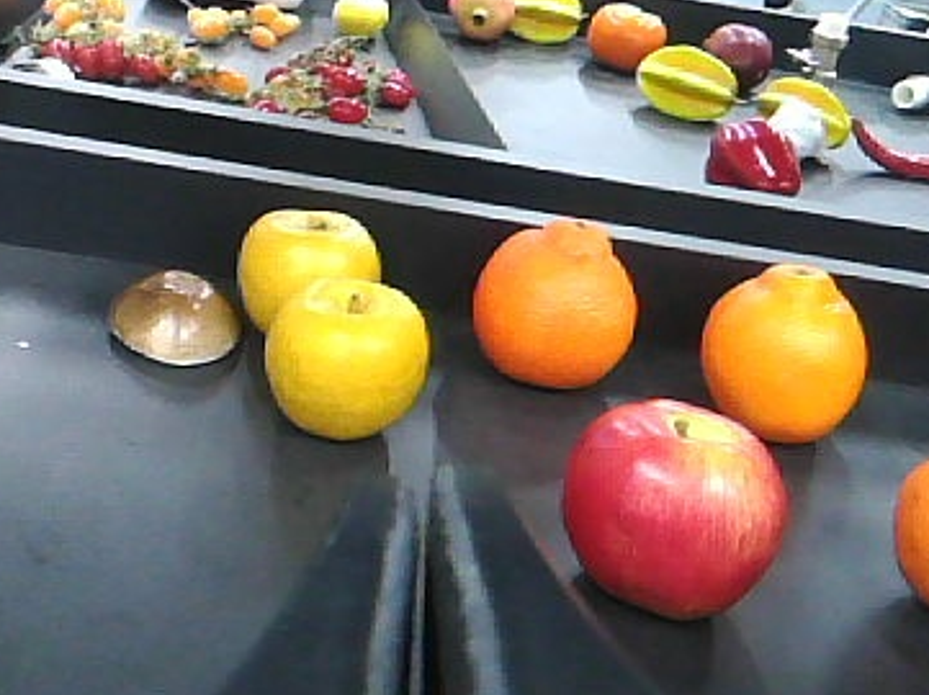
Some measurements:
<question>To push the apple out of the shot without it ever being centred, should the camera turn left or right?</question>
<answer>left</answer>
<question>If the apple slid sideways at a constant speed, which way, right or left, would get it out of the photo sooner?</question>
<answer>right</answer>
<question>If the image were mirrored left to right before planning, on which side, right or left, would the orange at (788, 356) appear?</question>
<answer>left</answer>
